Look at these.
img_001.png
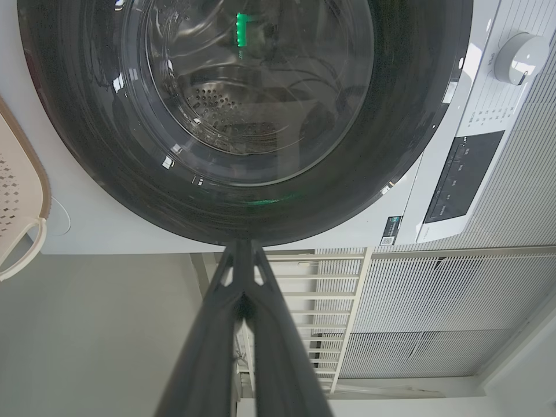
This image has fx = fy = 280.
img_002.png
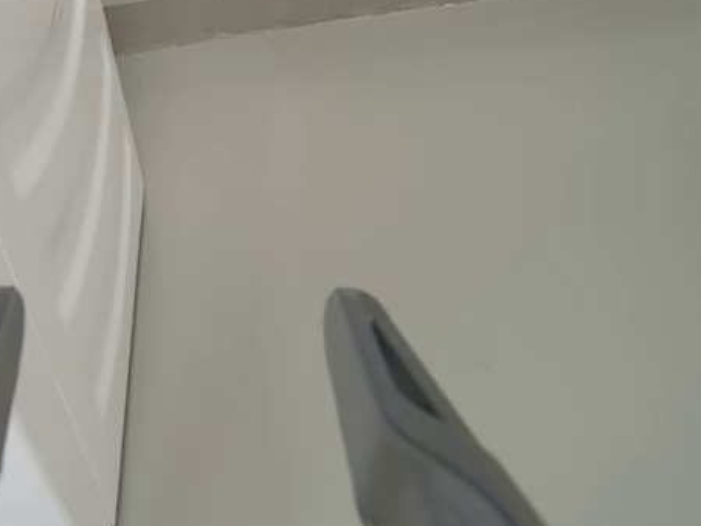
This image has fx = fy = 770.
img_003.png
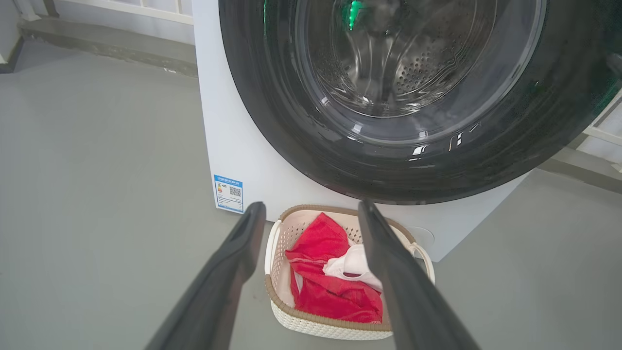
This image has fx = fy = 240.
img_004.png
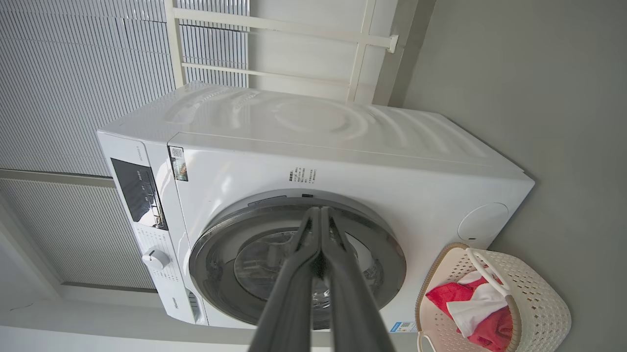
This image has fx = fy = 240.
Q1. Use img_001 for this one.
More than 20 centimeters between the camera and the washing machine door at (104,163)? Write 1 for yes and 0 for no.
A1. 1

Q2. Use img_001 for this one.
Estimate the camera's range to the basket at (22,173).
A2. 36.5 centimeters

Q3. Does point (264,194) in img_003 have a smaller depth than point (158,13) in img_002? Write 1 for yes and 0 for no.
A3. 1

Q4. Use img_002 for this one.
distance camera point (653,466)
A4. 54.8 centimeters

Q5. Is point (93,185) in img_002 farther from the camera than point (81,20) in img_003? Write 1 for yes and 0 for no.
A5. 0

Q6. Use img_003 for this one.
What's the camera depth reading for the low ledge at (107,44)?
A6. 89.7 centimeters

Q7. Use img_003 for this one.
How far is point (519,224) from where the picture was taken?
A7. 83.9 centimeters

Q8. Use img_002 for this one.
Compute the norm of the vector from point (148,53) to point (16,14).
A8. 66.5 centimeters

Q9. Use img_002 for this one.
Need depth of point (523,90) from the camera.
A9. 89.8 centimeters

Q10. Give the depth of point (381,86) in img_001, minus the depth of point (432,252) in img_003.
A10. -18.2 centimeters

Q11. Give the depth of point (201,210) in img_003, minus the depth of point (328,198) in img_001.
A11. 13.5 centimeters

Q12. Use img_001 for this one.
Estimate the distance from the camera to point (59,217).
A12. 42.8 centimeters

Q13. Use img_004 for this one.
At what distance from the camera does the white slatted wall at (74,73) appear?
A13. 115.2 centimeters

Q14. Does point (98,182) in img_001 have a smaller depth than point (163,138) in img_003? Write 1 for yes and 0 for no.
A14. 1

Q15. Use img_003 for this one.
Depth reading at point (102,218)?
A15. 49.2 centimeters

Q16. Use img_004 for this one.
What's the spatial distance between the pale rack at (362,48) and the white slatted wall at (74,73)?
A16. 141.6 centimeters

